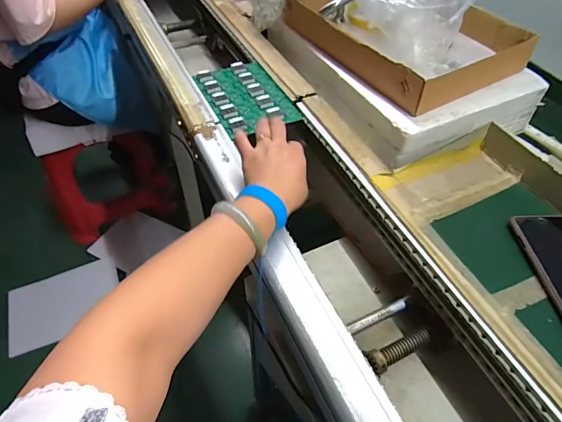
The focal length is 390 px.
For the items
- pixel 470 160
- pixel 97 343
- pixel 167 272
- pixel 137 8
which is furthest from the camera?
pixel 137 8

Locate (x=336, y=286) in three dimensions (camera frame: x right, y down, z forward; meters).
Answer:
(0.083, 0.111, 0.580)

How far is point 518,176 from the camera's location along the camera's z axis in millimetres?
551

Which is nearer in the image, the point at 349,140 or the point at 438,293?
the point at 438,293

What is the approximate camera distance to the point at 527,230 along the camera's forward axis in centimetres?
46.7

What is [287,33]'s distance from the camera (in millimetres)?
764

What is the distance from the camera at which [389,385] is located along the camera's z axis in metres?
0.475

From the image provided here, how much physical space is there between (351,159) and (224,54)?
50.3 centimetres

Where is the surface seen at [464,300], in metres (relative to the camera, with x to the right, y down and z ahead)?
(0.199, 0.097, 0.426)

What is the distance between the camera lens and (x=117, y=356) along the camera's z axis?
0.837ft

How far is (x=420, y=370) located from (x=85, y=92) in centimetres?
96.0

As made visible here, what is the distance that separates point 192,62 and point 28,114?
524mm

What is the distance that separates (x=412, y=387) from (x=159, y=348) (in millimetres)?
329

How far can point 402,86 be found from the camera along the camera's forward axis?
21.79 inches

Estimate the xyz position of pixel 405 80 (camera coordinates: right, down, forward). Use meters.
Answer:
(0.173, -0.181, 0.545)

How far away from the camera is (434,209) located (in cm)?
49.7

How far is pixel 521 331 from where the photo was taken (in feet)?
1.294

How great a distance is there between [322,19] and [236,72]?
0.563ft

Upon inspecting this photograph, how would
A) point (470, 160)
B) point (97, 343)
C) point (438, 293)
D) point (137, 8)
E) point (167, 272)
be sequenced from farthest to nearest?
point (137, 8), point (470, 160), point (438, 293), point (167, 272), point (97, 343)

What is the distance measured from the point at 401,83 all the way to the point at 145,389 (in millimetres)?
491

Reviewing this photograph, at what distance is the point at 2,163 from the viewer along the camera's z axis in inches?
57.56

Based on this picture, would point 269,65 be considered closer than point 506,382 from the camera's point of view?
No

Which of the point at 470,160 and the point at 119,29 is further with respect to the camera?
the point at 119,29
